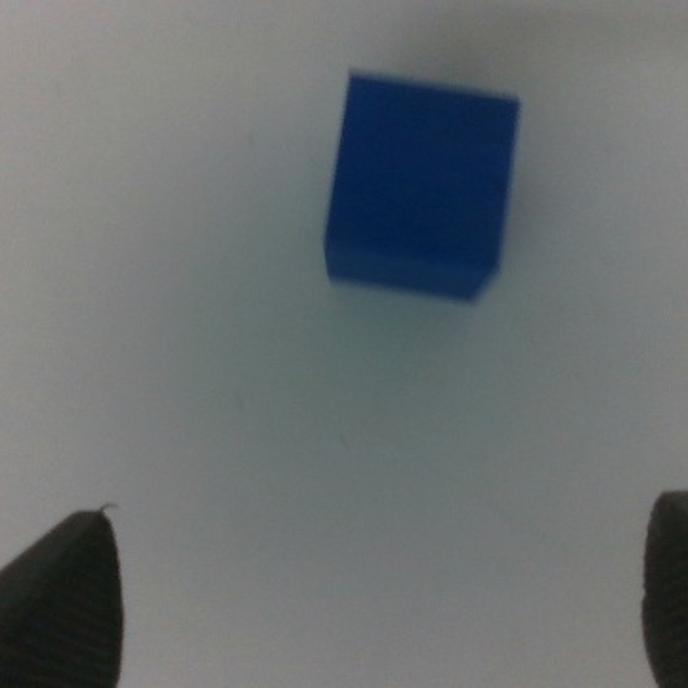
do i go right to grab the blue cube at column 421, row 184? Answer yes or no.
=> yes
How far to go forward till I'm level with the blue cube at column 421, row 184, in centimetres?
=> 13.7cm
